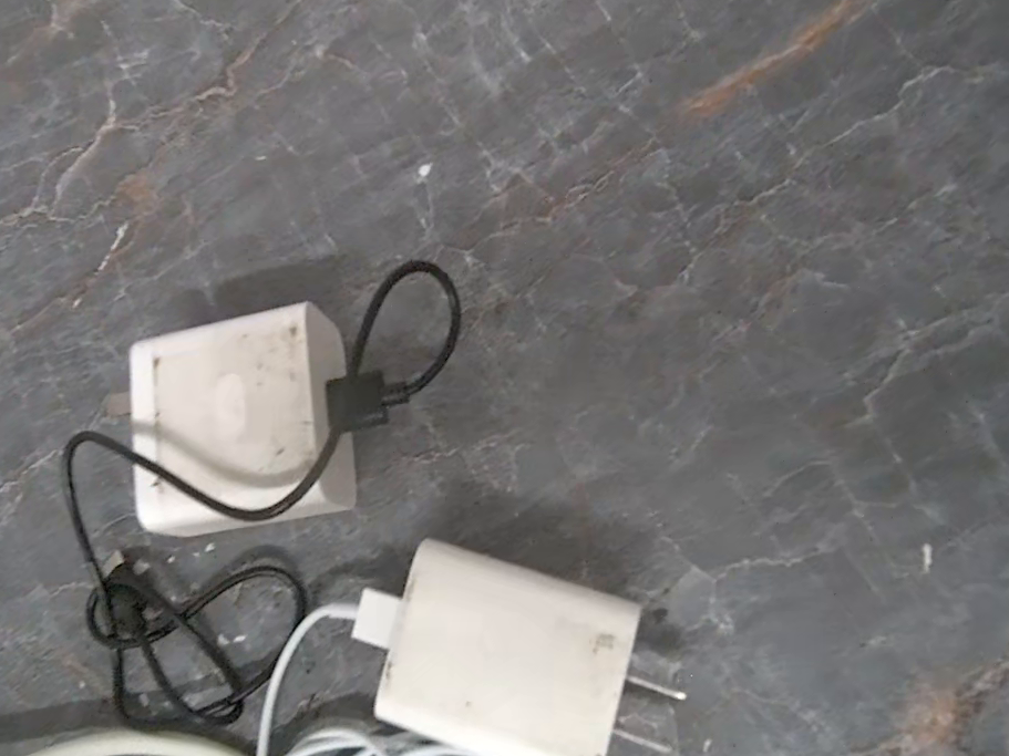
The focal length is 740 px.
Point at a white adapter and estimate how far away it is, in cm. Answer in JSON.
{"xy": [508, 648], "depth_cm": 18.6}
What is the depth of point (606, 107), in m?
0.23
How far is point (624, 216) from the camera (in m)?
0.22
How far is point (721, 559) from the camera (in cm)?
20.0
